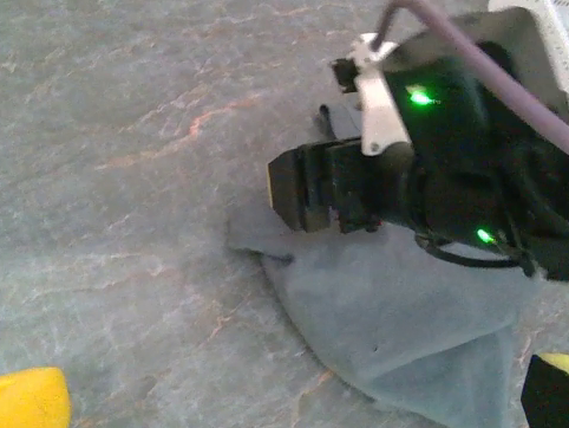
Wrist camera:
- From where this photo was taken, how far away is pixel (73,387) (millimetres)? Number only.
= 338
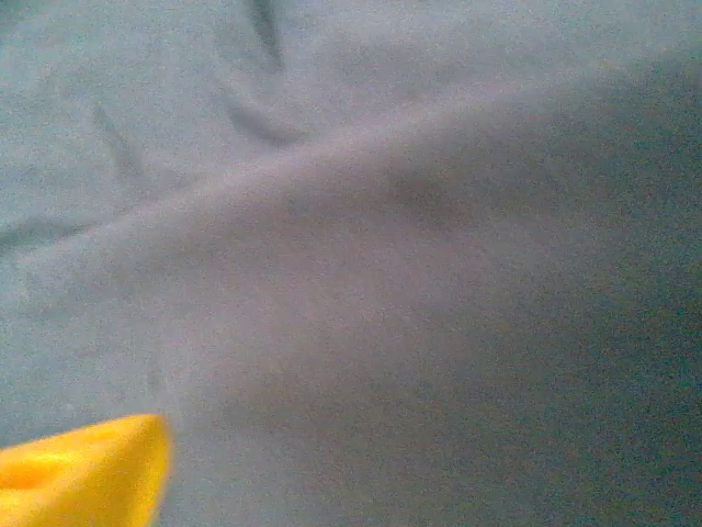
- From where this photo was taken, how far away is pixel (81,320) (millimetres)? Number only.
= 225
